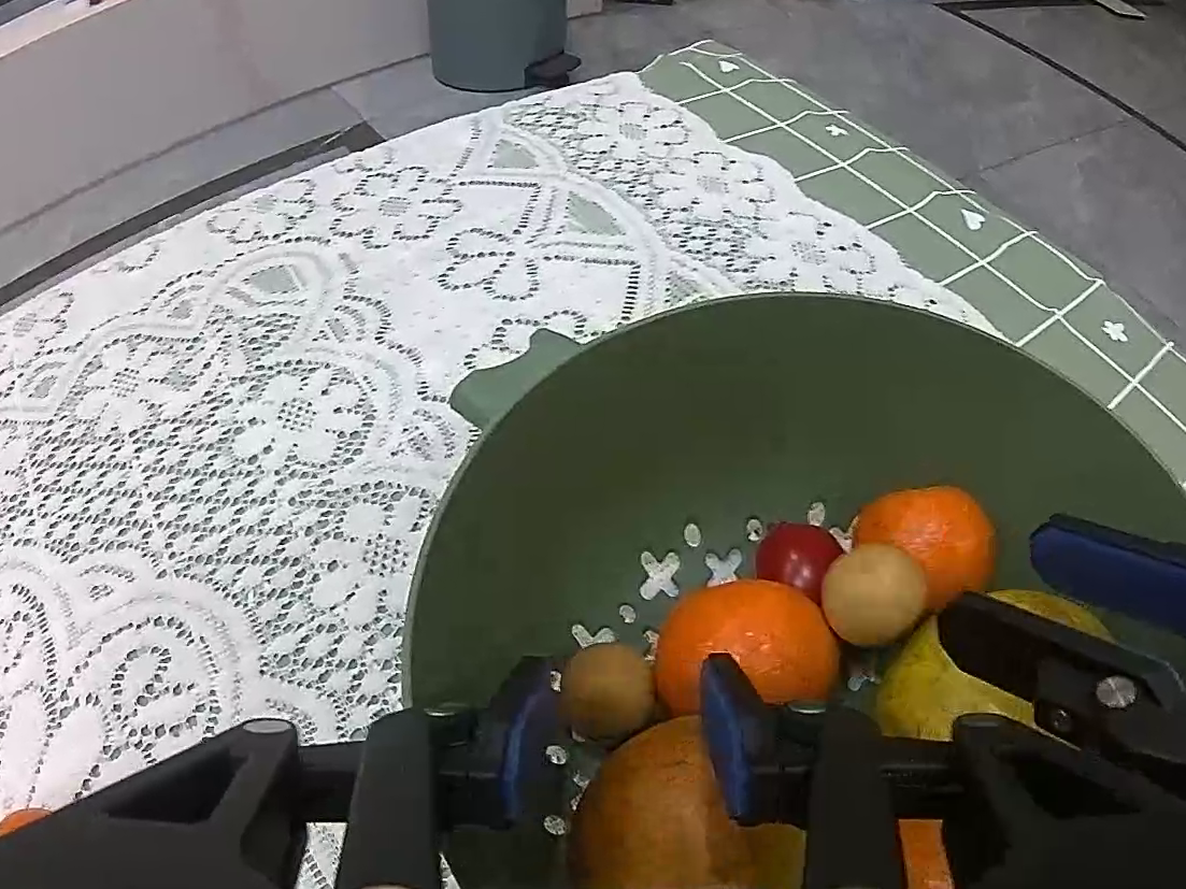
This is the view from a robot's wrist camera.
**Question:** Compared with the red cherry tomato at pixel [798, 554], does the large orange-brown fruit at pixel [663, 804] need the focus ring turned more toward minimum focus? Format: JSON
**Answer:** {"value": "yes"}

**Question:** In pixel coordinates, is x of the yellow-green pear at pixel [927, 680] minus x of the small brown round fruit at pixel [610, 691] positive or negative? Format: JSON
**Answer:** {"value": "positive"}

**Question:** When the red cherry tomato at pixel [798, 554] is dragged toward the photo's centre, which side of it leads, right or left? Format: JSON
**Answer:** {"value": "left"}

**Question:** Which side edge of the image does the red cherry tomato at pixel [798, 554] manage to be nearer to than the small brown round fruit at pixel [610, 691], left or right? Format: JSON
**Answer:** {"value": "right"}

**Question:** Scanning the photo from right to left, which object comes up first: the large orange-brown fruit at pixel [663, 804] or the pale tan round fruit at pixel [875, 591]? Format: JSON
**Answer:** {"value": "the pale tan round fruit"}

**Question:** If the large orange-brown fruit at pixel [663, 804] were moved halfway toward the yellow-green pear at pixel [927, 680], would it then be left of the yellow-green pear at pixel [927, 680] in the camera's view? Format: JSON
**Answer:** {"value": "yes"}

